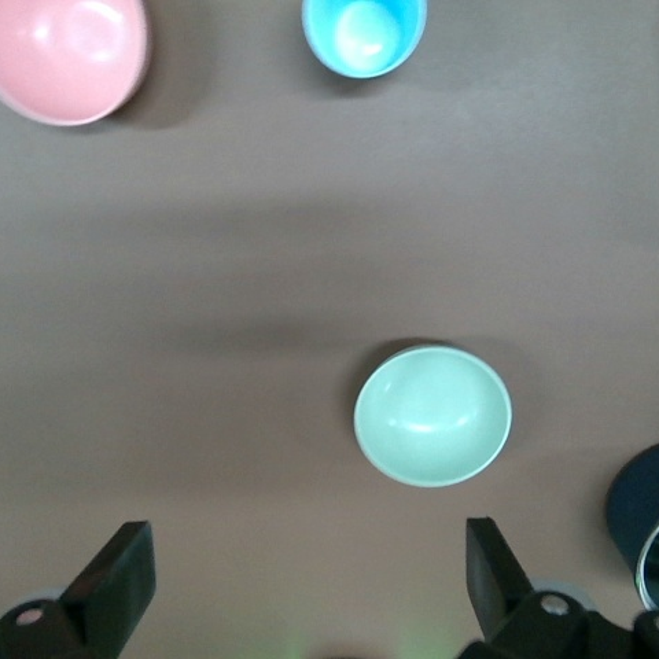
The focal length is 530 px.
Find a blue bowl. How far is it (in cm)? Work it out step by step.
Location: (360, 37)
Opposite edges: (306, 39), (419, 39)
Size in pixels = 419 - 306 = 113 px
Physical size: about 8.0 cm
Depth = focal length * physical size / size in pixels = 530 * 8.0 / 113 = 37.5 cm
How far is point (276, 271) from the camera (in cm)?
47.9
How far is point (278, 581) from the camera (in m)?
0.598
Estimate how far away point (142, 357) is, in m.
0.515
